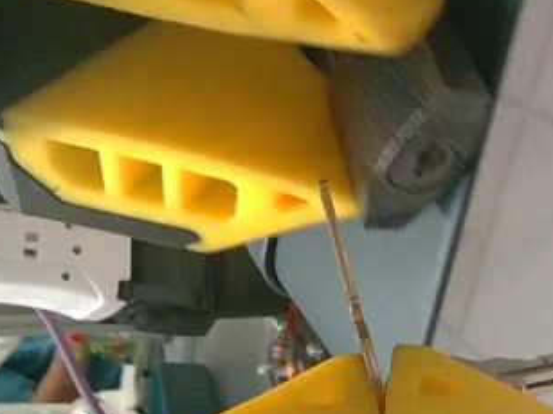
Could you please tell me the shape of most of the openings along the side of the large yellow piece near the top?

Roughly rectangular, with rounded corners

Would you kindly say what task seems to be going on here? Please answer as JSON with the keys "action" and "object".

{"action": "holding between gripper tips", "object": "thin brownish stick-like item"}

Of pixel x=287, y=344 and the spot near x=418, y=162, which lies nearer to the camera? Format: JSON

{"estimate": "spot near x=418, y=162"}

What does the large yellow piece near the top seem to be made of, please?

Plastic or rubber

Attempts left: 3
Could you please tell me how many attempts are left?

3 attempts

